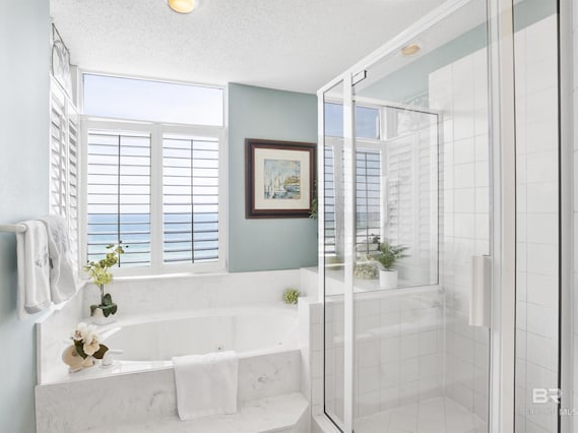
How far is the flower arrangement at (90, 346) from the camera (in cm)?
180.9
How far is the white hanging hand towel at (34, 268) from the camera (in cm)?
134.8
